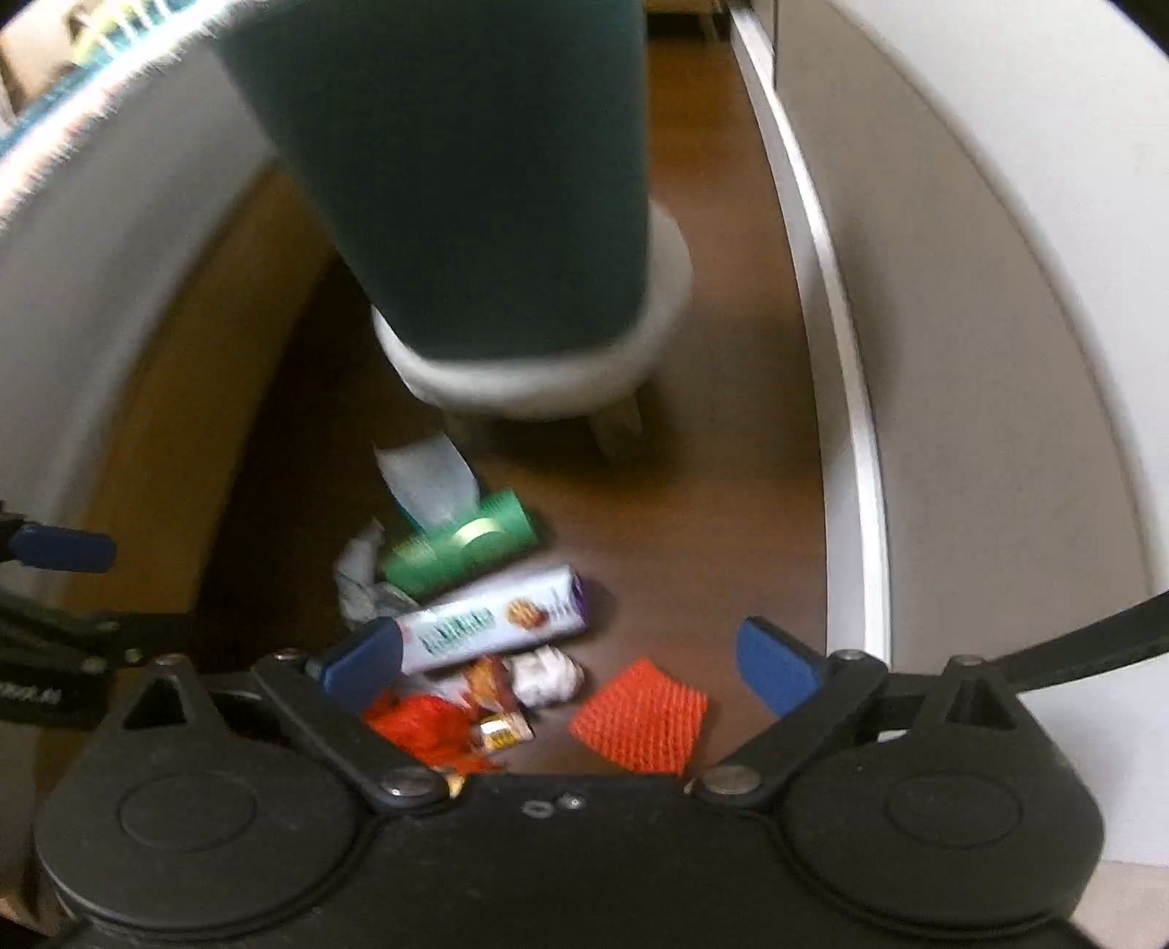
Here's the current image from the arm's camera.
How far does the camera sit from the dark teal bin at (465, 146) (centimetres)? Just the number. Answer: 21.5
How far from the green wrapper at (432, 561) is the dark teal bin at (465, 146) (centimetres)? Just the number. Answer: 34.8
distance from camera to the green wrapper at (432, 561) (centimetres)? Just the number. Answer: 47.2
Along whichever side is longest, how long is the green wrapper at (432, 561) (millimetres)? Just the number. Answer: 142
